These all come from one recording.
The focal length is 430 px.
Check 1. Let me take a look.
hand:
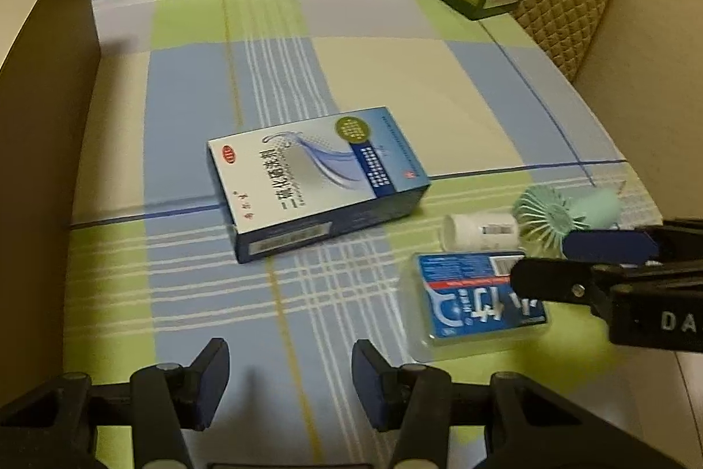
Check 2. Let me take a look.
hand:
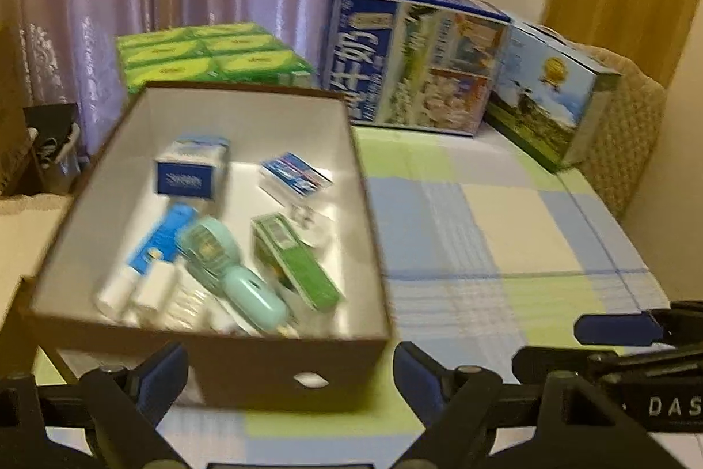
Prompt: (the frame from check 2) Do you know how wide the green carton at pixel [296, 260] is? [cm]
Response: 3.9 centimetres

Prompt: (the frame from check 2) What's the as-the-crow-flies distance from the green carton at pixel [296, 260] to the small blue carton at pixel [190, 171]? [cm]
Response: 15.3 centimetres

